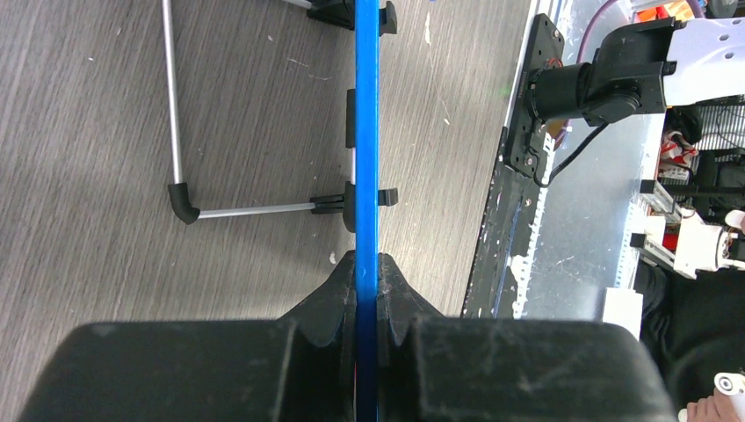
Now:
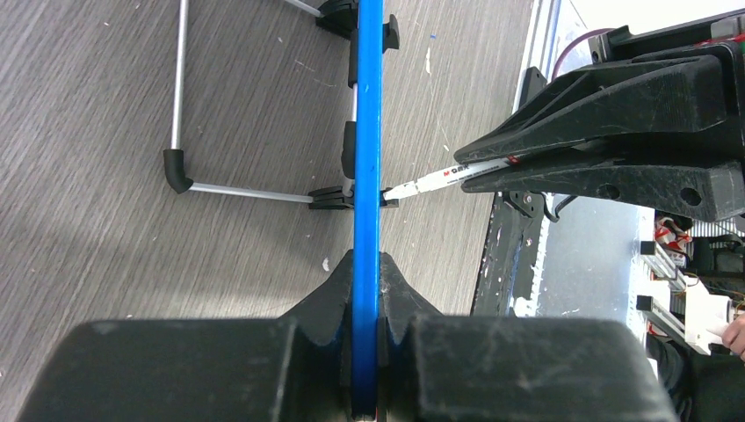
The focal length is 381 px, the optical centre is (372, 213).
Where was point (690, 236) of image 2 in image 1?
[696, 150]
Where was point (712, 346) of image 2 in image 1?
[698, 271]
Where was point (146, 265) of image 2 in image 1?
[169, 289]
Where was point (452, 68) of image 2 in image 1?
[453, 31]
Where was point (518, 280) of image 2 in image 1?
[516, 239]
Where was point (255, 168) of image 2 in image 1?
[258, 180]
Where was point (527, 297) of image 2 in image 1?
[524, 254]
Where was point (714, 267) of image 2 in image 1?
[716, 183]
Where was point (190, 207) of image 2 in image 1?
[201, 229]
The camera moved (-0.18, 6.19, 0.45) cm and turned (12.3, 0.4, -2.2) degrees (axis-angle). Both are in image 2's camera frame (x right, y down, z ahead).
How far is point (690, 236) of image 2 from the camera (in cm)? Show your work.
Same point in image 1: (696, 150)
Lens distortion: small
With the camera's turn undone = (696, 150) rotated by (-12.3, -0.4, 2.2) degrees = (689, 245)
Shift in y = 245 - 236 = 9 px, too small to triangulate
Depth: about 312.3 cm
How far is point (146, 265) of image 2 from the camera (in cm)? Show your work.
Same point in image 1: (169, 289)
Lens distortion: small
With the camera's turn undone = (169, 289) rotated by (-12.3, -0.4, 2.2) degrees = (147, 371)
Shift in y = 371 - 265 = 106 px
Pixels from centre = 371 - 213 = 158 px
Depth = (focal length * move down - pixels from centre * move ahead) / shift = (381 * 6.19 - 158 * 0.45) / 106 = (2358.39 - 71.1) / 106 = 2287.29 / 106 = 21.6 cm
